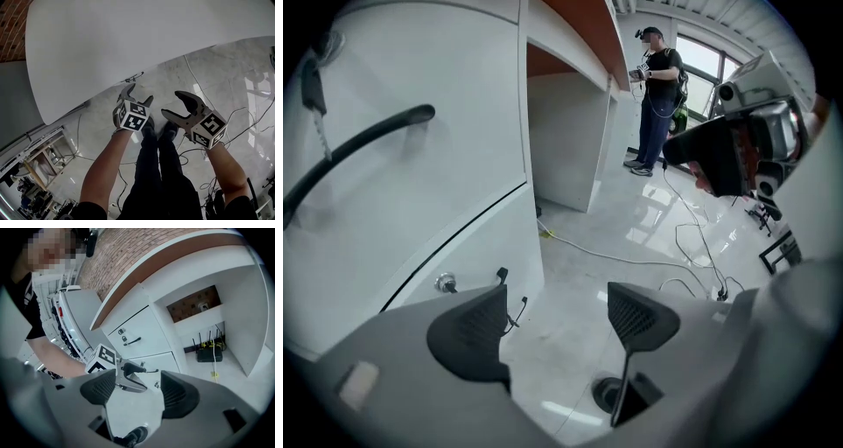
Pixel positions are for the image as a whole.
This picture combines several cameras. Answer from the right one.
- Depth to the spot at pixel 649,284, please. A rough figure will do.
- The spot at pixel 649,284 sits about 50 centimetres away.
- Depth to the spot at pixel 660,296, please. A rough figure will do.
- The spot at pixel 660,296 sits about 5 centimetres away.
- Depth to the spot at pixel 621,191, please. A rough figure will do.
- The spot at pixel 621,191 sits about 106 centimetres away.
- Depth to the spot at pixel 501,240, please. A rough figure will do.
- The spot at pixel 501,240 sits about 15 centimetres away.
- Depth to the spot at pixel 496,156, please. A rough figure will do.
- The spot at pixel 496,156 sits about 11 centimetres away.
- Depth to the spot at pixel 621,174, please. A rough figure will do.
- The spot at pixel 621,174 sits about 131 centimetres away.
